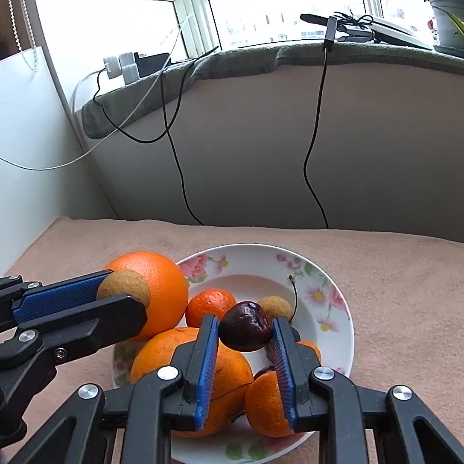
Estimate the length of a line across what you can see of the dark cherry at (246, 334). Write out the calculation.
True size ≈ 2.2 cm
Endpoints: (233, 307), (254, 350)
Size in pixels = √((254 − 233)² + (350 − 307)²) = 48 px
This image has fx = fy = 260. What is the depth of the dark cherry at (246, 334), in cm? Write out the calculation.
Distance from the camera = focal length × true size / size in pixels = 260 × 2.2 / 48 = 11.9 cm
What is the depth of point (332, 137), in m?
0.321
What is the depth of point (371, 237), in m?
0.251
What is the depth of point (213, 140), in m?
0.380
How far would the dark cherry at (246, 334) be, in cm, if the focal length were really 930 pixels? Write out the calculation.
Distance from the camera = focal length × true size / size in pixels = 930 × 2.2 / 48 = 42.6 cm
